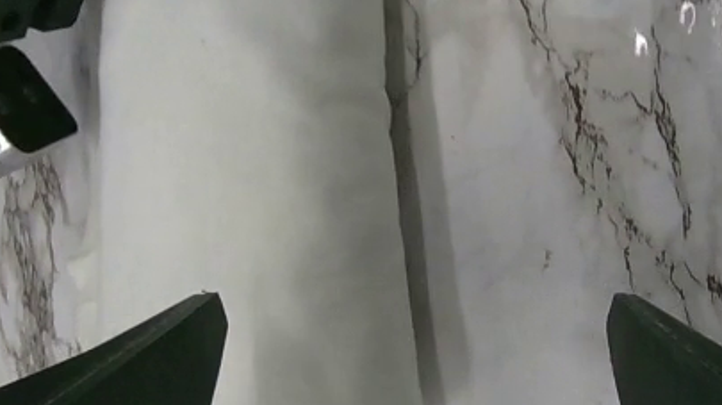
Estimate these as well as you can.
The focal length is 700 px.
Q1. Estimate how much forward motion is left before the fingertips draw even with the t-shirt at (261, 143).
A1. ~0.043 m

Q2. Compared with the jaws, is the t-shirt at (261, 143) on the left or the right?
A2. left

